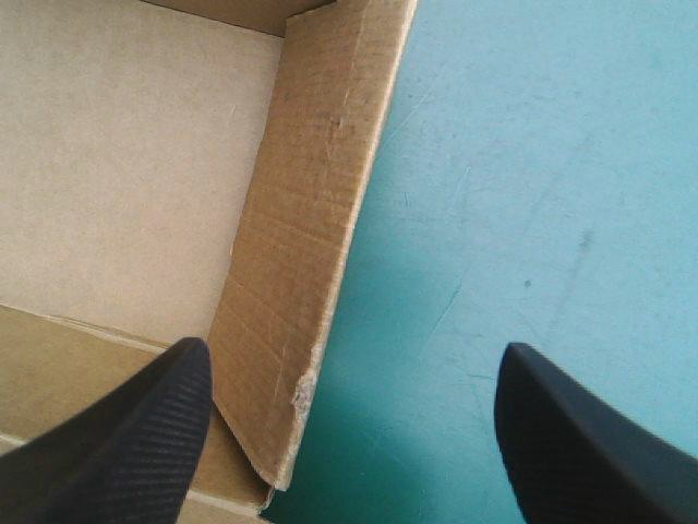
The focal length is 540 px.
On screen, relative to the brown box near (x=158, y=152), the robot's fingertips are lower.
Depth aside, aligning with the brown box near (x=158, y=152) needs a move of 10.2 centimeters to the left and 1.4 centimeters up.
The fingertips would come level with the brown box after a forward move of 18.1 centimeters.
